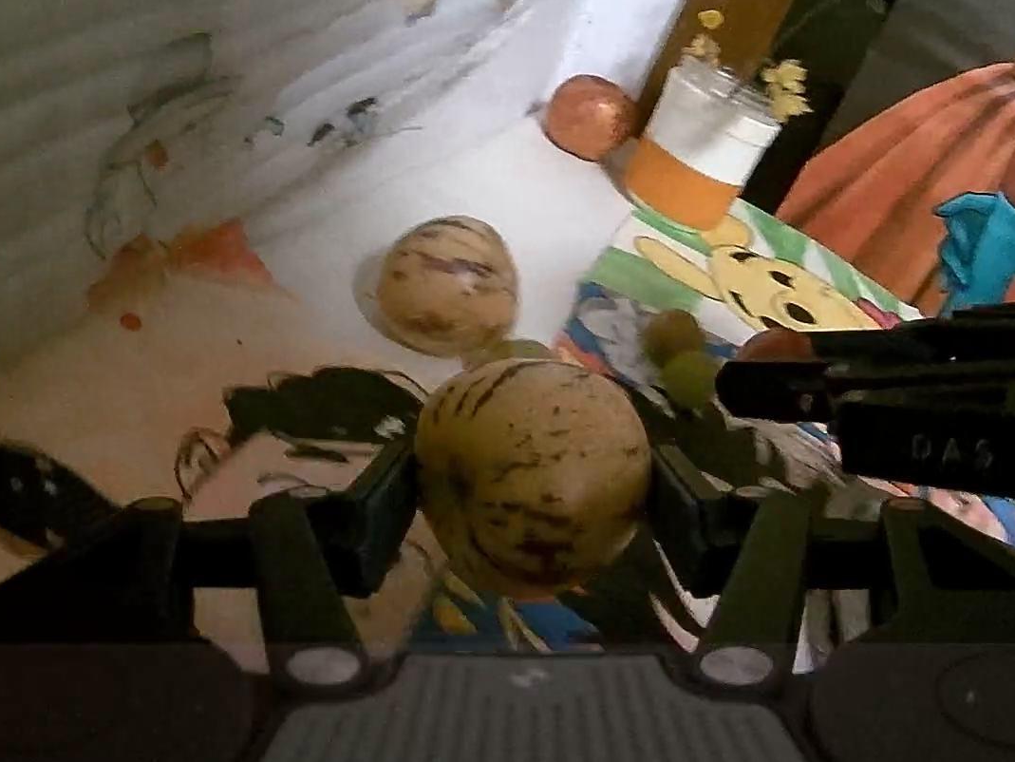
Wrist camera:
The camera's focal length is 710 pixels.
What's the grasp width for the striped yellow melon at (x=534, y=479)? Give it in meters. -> 0.047 m
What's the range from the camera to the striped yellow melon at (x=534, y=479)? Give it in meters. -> 0.128 m
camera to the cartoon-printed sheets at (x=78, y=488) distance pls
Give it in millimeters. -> 151 mm
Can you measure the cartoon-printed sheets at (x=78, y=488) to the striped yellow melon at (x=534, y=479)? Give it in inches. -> 4.8 in
